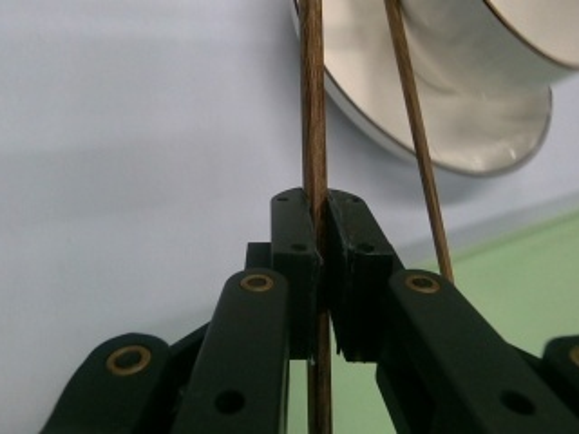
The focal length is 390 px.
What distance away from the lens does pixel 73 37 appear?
167mm

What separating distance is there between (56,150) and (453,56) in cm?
18.4

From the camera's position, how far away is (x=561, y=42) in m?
0.220

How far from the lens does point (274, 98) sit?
0.201 m

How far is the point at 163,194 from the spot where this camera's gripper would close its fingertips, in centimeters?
8.0

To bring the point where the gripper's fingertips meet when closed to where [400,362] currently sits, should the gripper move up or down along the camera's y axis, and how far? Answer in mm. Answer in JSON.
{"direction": "down", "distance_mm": 20}

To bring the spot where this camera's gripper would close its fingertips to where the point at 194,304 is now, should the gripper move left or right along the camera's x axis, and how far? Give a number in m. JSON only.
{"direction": "left", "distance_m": 0.044}

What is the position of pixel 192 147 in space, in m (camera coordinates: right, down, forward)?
(-0.044, -0.032, 0.175)

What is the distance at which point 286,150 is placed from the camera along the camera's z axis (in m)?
0.195

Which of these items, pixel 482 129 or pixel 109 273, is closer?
pixel 109 273

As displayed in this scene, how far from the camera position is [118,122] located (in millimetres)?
165

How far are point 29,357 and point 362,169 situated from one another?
0.169 metres

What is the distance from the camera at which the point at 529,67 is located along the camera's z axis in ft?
0.600

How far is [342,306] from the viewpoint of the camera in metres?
0.076

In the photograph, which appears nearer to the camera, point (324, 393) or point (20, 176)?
point (324, 393)

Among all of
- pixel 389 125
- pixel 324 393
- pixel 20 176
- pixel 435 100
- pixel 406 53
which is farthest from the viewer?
pixel 435 100

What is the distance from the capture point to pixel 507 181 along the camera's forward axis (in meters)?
0.258

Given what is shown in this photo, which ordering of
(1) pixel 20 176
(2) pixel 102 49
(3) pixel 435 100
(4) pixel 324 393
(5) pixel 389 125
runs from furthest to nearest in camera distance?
(3) pixel 435 100 → (5) pixel 389 125 → (2) pixel 102 49 → (1) pixel 20 176 → (4) pixel 324 393

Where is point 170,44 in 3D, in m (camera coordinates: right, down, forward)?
(-0.057, -0.083, 0.186)

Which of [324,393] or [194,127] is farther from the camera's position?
[194,127]

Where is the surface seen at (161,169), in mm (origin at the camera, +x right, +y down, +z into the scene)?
(-55, -21, 167)

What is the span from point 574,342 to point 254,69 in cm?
18.1

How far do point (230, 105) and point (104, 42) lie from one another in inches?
2.47

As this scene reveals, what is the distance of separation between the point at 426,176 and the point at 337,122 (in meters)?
0.057

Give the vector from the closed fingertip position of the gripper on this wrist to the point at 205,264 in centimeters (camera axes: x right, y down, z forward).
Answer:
(-4.1, 1.4, 5.0)

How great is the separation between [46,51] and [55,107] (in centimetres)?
2.7

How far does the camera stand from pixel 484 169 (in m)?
0.213
